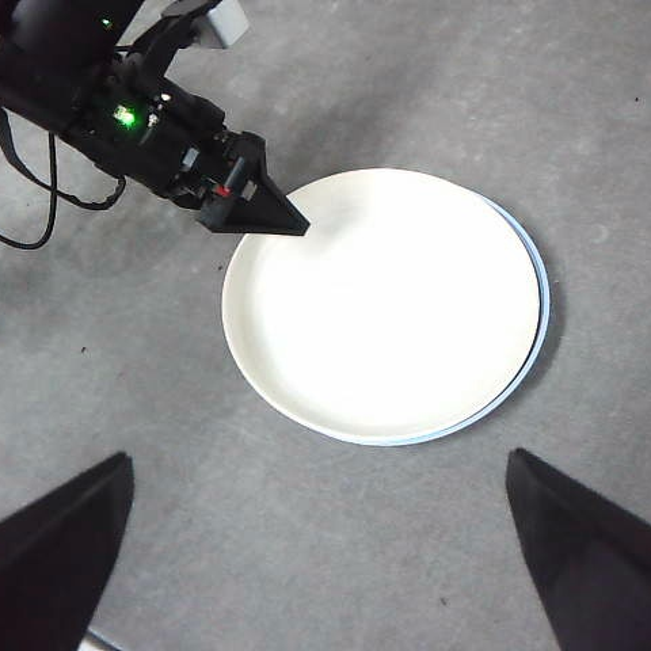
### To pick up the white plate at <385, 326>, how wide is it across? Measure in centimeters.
22.4 centimetres.

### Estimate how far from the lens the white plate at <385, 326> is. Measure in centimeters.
41.6 centimetres.

